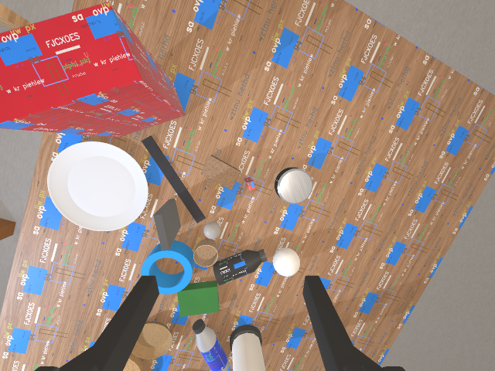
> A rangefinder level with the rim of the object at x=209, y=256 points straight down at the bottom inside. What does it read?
3cm
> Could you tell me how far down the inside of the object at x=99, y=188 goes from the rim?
1cm
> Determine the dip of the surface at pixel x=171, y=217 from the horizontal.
90°
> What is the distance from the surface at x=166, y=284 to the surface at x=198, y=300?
9cm
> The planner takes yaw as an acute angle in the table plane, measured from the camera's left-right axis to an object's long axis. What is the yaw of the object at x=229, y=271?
20°
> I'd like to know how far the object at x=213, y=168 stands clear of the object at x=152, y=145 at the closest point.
5cm
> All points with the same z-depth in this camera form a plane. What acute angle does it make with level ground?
14°
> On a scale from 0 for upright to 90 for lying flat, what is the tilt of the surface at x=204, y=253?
90°
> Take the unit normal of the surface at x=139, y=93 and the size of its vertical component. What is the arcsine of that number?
0°
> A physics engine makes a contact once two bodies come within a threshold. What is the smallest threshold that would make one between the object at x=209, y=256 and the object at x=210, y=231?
1cm
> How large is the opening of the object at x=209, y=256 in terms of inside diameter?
5cm
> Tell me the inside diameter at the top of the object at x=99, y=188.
19cm
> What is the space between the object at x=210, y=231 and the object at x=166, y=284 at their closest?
6cm
